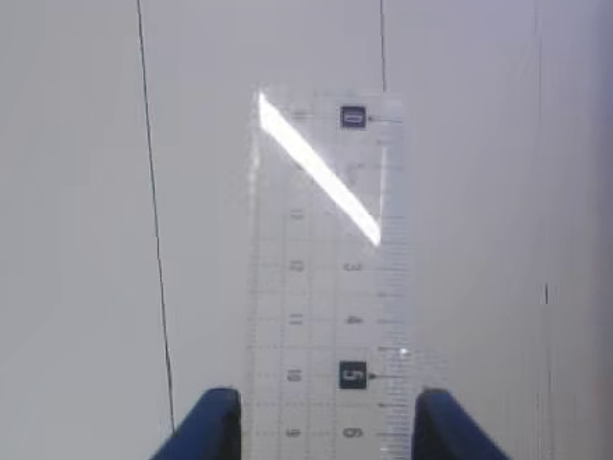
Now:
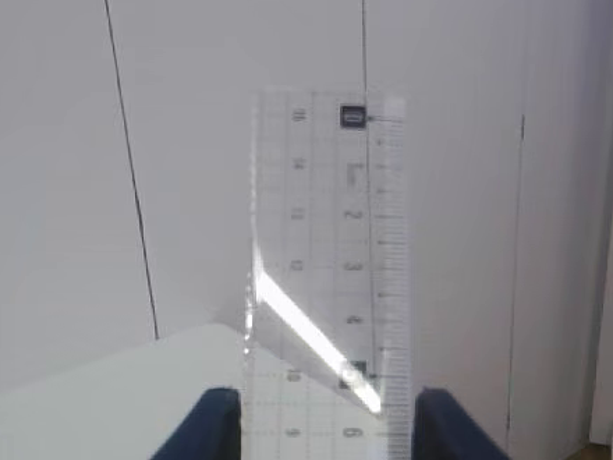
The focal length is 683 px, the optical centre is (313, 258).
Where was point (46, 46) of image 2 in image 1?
[94, 212]
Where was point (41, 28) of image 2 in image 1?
[90, 196]
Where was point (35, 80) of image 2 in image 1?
[80, 243]
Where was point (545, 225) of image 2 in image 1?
[576, 400]
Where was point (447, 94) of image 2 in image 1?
[471, 265]
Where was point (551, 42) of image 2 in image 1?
[566, 220]
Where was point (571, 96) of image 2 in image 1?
[590, 271]
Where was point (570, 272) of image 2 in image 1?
[606, 452]
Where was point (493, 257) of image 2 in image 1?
[526, 433]
